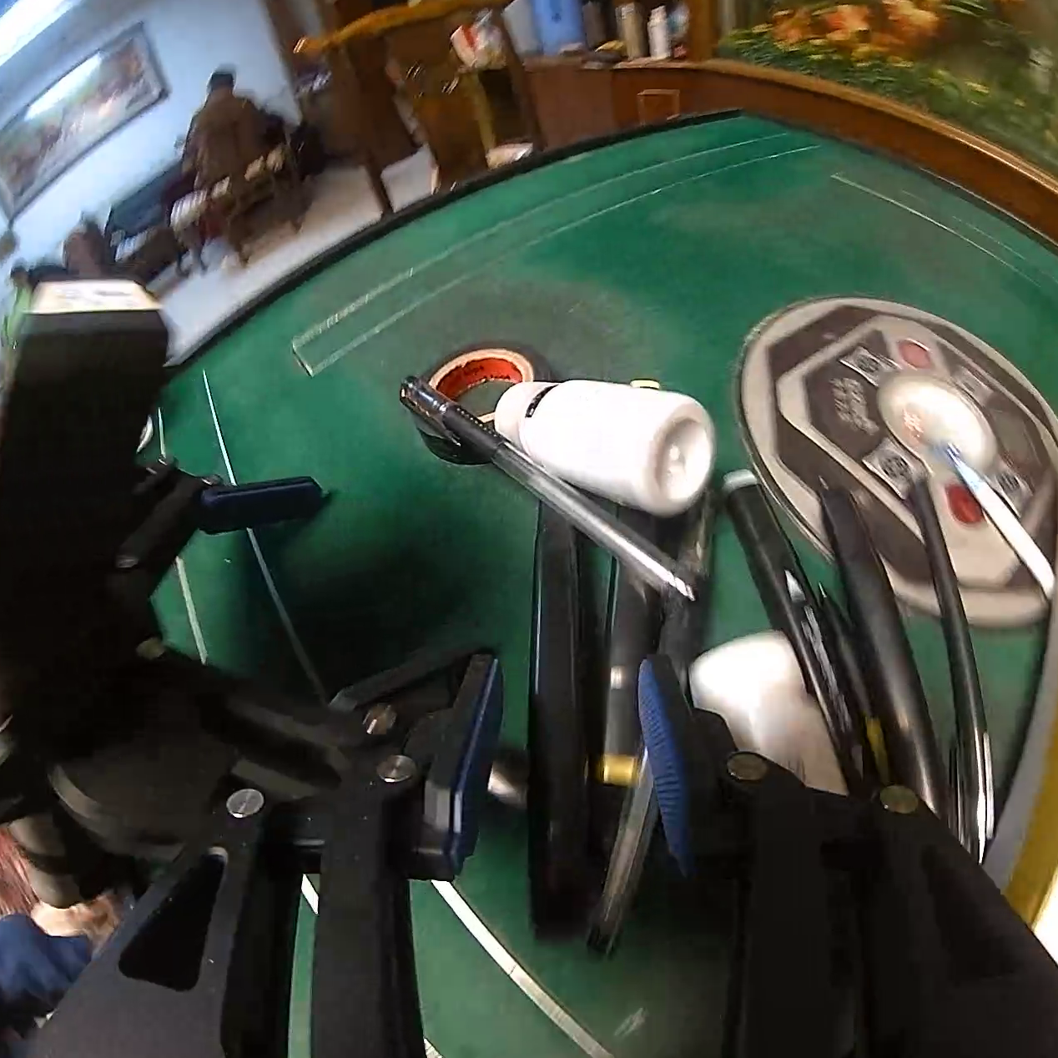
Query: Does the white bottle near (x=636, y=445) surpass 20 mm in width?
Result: Yep.
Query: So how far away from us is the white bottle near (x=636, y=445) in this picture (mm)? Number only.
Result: 132
